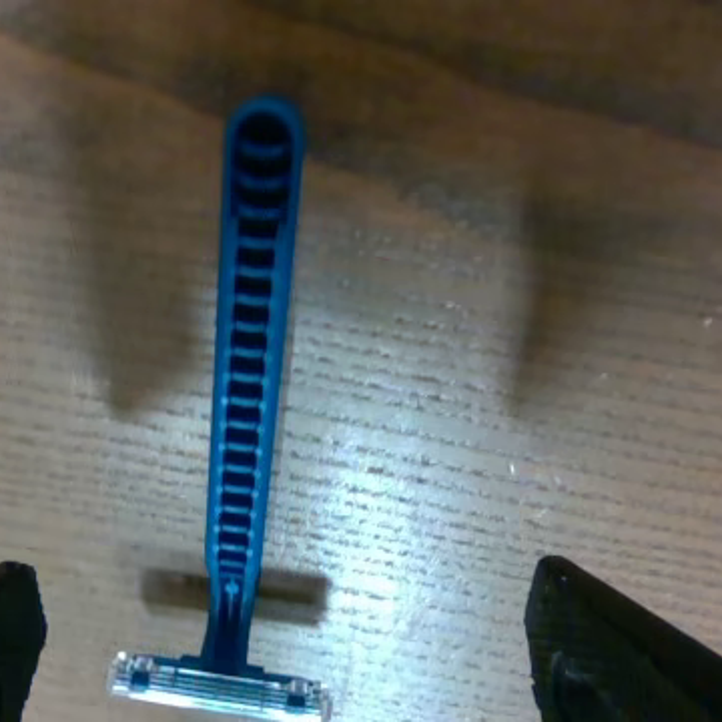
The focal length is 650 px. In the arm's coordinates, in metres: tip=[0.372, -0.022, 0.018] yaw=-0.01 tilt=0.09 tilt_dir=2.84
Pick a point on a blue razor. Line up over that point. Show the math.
Blue razor: pixel (207, 680)
Spot straight below the gripper: (274, 494)
Gap right in the picture ≈ -0.012 m
Gap up in the picture ≈ -0.041 m
Picture right, in the arm's axes = (cos(yaw), sin(yaw)) = (cos(-0.01), sin(-0.01)) = (1.000, -0.010)
Picture up, in the arm's axes = (-sin(yaw), cos(yaw)) = (0.010, 1.000)
Move = gap right × picture right + gap up × picture up = -0.012 × (1.000, -0.010) + (-0.041) × (0.010, 1.000) = (-0.012, -0.041) m
New position = tip + move = (0.372, -0.022) + (-0.012, -0.041) = (0.360, -0.063) m
Distance to move = √((-0.012)² + (-0.041)²) = 0.043 m
Already lined up (within 0.02 m)? 0.043 ≥ 0.02, so no
